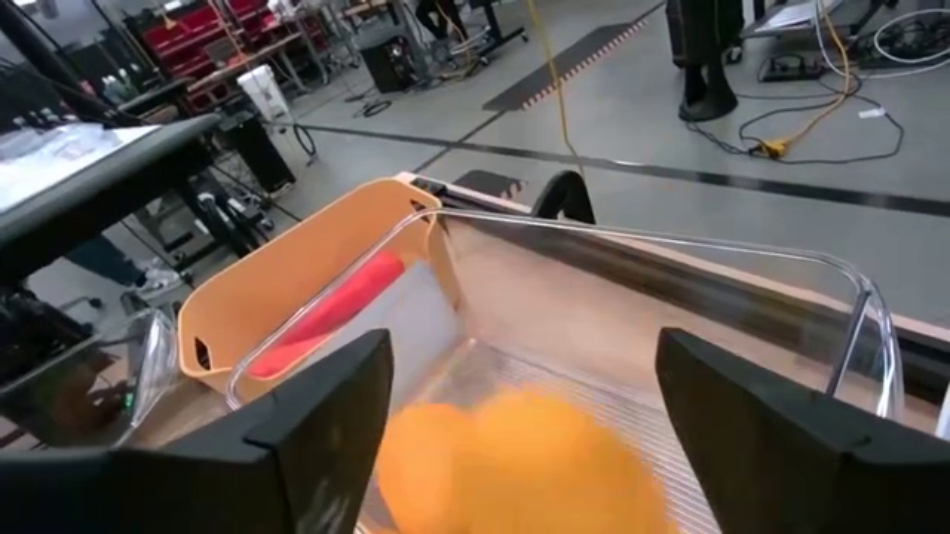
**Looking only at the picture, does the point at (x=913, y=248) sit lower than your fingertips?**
No.

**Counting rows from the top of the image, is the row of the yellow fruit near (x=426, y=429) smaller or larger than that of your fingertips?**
The row number is larger for the yellow fruit near (x=426, y=429).

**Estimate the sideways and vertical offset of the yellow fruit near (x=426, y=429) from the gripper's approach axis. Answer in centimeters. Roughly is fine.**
Shift 4 cm to the left and 9 cm down.

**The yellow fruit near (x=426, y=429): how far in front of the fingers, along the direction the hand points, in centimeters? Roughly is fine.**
9 cm or so.

